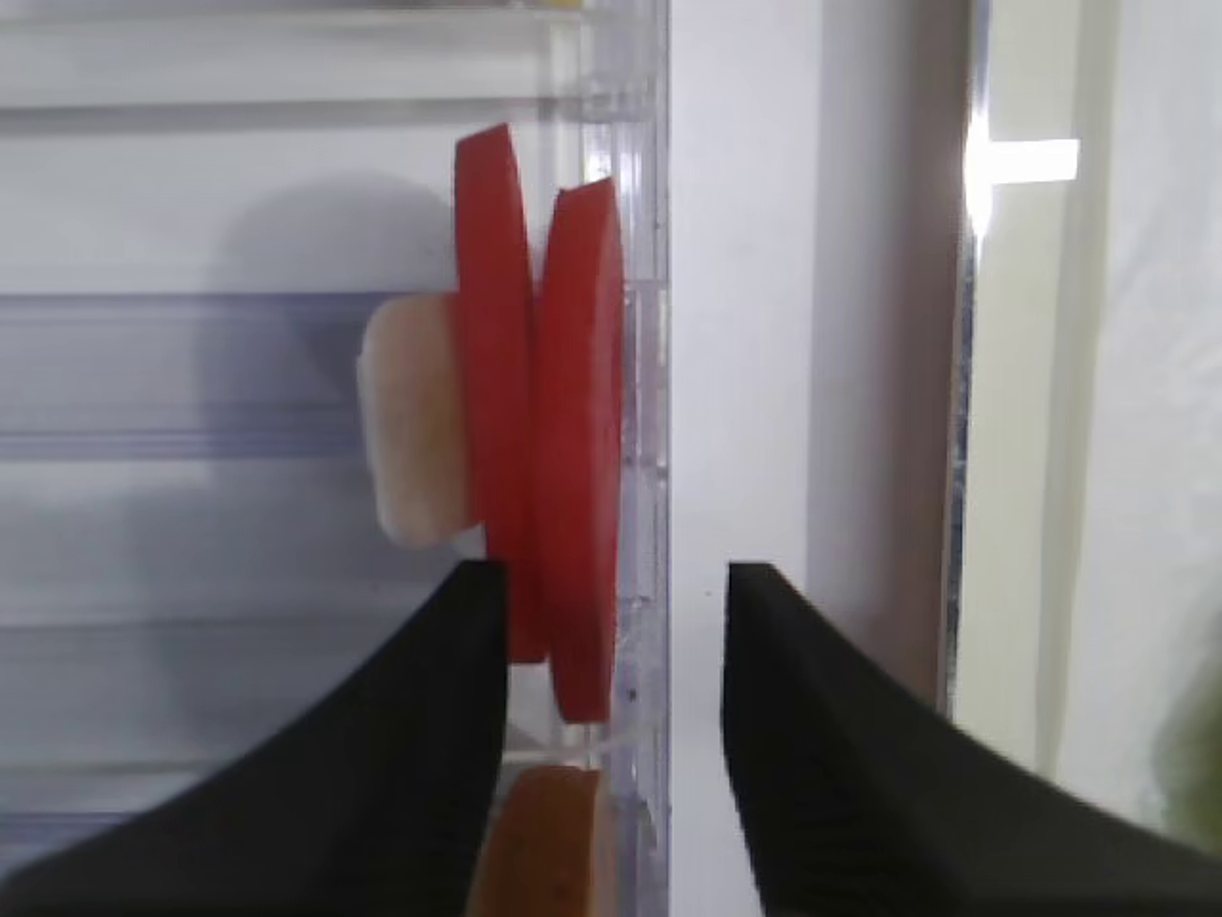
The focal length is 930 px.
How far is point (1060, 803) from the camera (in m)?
0.07
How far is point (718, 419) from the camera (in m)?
0.20
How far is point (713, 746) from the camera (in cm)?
20.9
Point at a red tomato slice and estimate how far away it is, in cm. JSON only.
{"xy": [579, 335], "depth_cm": 11.3}
